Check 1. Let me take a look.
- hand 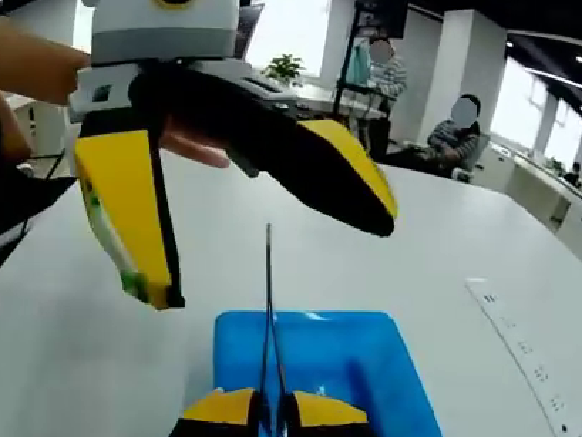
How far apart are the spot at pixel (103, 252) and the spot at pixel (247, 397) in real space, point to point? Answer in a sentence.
In the real scene, the spot at pixel (103, 252) and the spot at pixel (247, 397) are separated by 26.3 cm, point to point.
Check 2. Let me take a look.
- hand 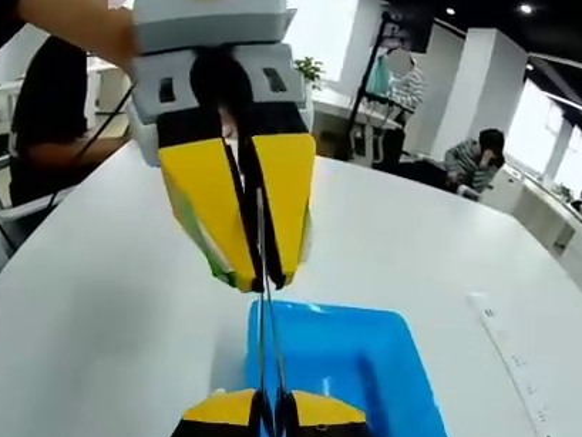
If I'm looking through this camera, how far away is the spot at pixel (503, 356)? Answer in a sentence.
From the viewpoint of this photo, the spot at pixel (503, 356) is 26.9 cm away.
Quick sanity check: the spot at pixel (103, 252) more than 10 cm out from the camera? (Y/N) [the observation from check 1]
Y
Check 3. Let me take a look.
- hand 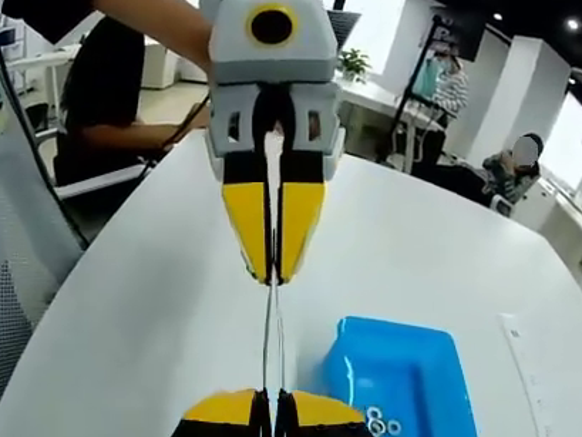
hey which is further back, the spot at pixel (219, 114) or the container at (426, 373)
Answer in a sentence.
From the camera's viewpoint, the farther of the spot at pixel (219, 114) and the container at (426, 373) is the container at (426, 373).
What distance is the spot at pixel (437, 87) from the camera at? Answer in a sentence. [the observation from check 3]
From the lens, the spot at pixel (437, 87) is about 157.3 cm away.
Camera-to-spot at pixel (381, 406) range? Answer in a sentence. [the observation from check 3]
The camera is separated from the spot at pixel (381, 406) by 21.8 cm.
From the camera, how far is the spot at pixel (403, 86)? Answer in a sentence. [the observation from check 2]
Measured from the camera, the spot at pixel (403, 86) is 174.2 cm away.
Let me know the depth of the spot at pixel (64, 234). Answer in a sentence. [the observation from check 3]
The estimated depth of the spot at pixel (64, 234) from the camera is 25.2 cm.
